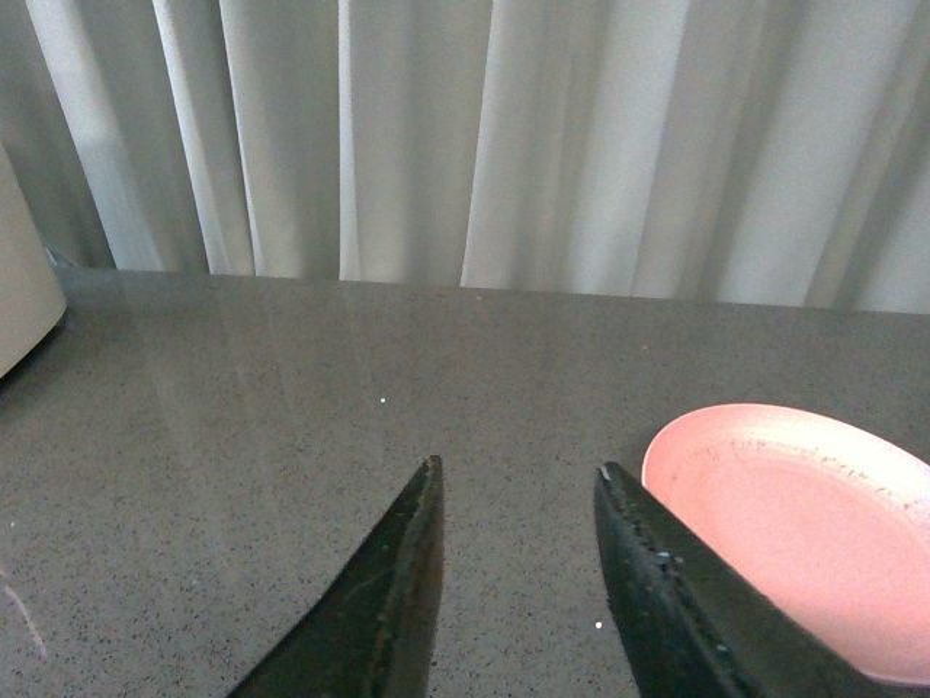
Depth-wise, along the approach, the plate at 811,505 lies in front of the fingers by 23.0 centimeters.
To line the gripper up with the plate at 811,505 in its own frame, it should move 24.4 centimeters right and 23.2 centimeters down.
